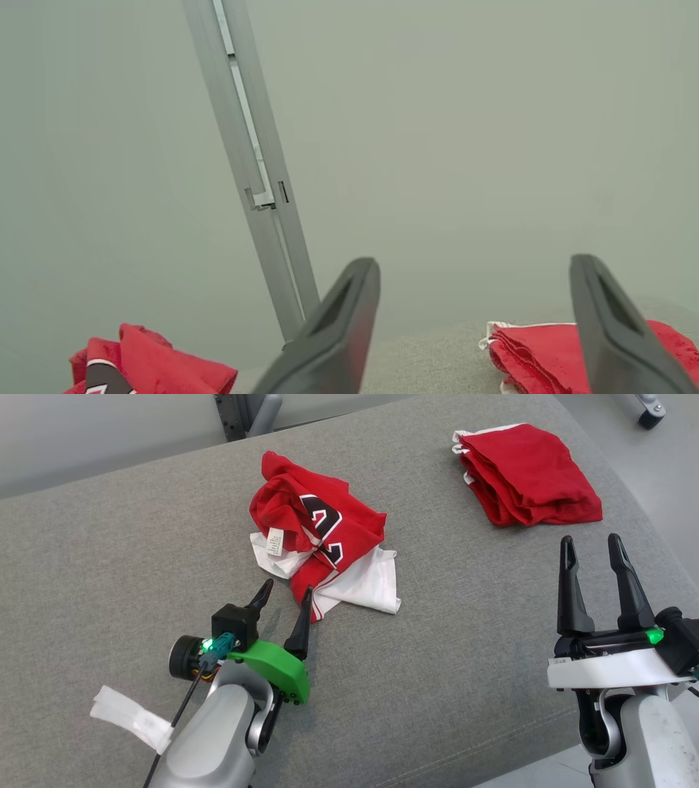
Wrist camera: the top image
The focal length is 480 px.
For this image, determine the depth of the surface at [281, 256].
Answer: about 66.9 centimeters
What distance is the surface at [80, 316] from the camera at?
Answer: about 71.2 centimeters
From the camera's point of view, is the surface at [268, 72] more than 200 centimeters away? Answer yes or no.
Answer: no
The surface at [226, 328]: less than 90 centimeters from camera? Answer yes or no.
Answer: yes
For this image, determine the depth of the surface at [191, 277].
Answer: about 68.8 centimeters
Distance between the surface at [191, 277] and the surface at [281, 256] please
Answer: about 12.3 centimeters
